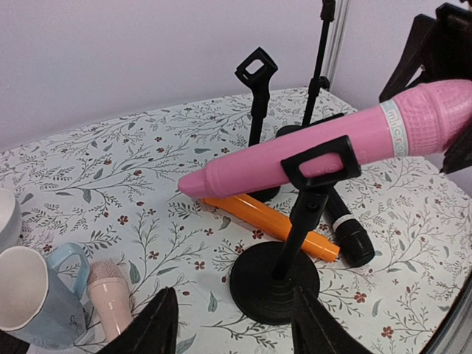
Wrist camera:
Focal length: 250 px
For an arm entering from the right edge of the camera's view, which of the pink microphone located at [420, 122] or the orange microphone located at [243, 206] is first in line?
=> the pink microphone
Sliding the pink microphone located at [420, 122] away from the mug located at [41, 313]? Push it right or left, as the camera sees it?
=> right
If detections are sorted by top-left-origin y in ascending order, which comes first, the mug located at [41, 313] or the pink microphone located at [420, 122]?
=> the pink microphone
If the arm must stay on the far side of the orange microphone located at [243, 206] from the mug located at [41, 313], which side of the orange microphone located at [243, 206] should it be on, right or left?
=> right
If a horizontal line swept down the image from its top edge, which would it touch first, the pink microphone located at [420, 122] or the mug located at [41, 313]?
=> the pink microphone
